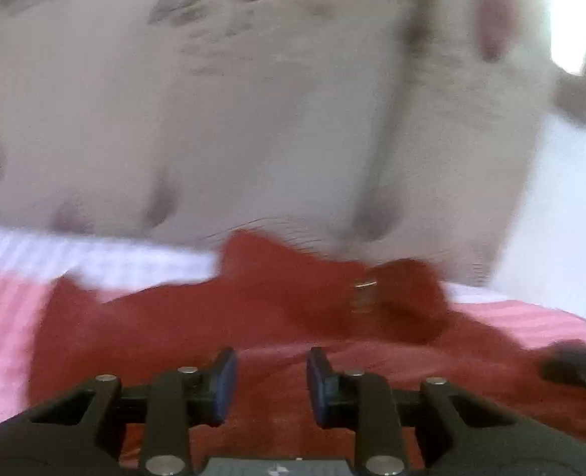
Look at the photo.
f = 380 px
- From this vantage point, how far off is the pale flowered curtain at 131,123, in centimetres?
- 35.9 centimetres.
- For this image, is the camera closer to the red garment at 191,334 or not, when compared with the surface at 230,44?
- Yep.
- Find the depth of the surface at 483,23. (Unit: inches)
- 13.4 inches.
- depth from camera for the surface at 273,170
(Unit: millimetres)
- 402 millimetres.
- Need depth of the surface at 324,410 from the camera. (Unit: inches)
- 3.6 inches.
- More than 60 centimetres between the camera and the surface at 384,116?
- Nope.
